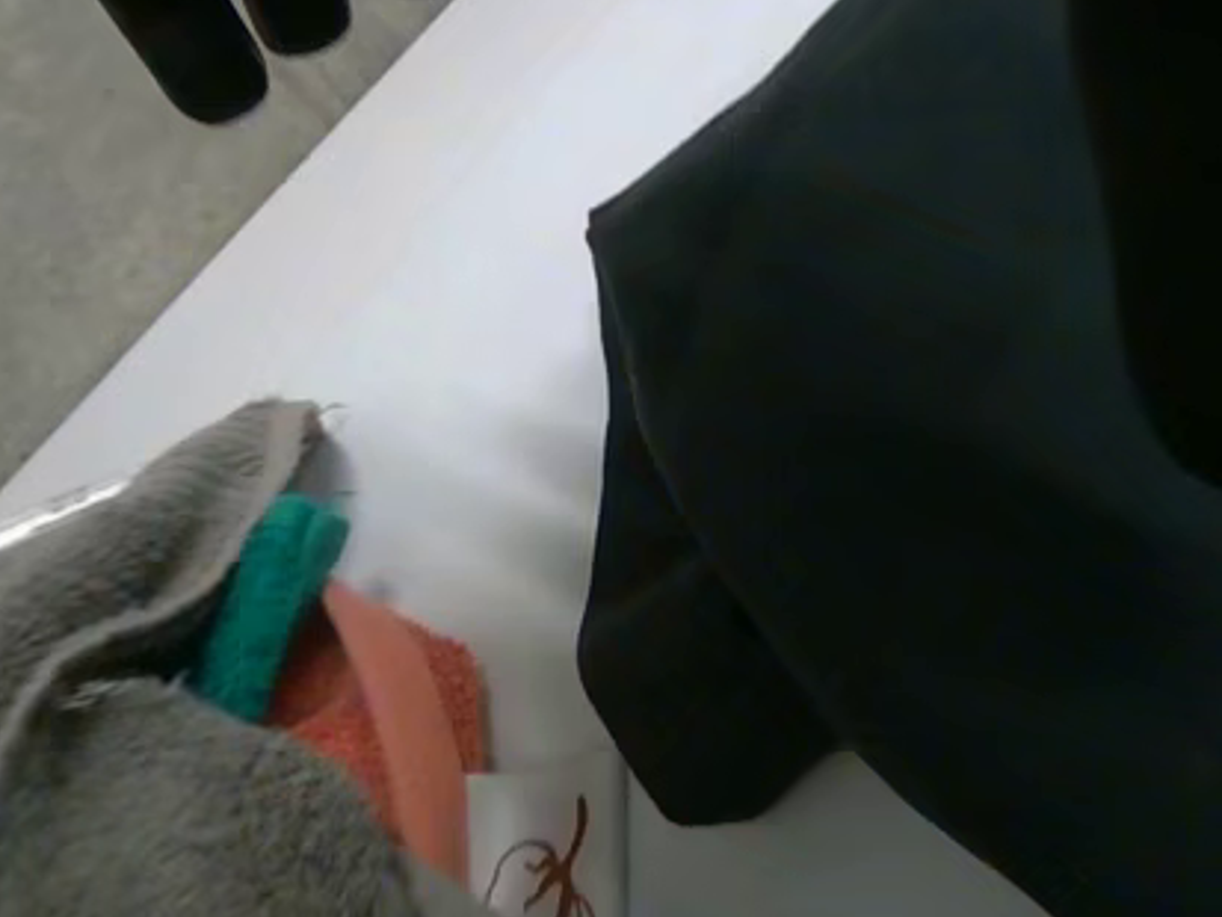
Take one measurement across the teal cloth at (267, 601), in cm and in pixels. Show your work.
Actual span ≈ 1.9 cm
Opposite edges: (229, 583), (306, 620)
Span in the image = √((306 - 229)² + (620 - 583)²) = 85 px
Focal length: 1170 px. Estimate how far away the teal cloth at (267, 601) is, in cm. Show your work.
Depth = focal length × actual span / span in the image = 1170 × 1.9 / 85 = 26.2 cm
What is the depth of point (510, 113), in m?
0.52
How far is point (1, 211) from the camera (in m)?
0.52
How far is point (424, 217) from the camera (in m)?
0.49
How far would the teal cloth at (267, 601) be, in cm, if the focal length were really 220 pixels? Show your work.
Depth = focal length × actual span / span in the image = 220 × 1.9 / 85 = 4.9 cm
